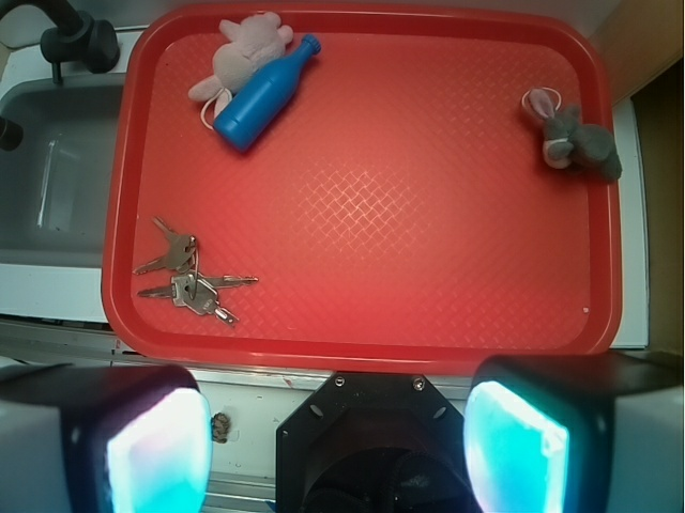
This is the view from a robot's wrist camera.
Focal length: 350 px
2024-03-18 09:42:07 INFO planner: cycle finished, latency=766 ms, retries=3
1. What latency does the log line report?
766 ms
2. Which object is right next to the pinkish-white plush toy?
The blue bottle is right next to the pinkish-white plush toy.
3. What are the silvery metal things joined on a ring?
A bunch of keys
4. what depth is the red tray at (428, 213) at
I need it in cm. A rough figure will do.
30 cm
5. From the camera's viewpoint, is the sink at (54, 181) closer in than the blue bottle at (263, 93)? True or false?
false
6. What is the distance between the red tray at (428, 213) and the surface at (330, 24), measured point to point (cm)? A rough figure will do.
20 cm
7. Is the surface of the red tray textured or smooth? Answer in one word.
Textured
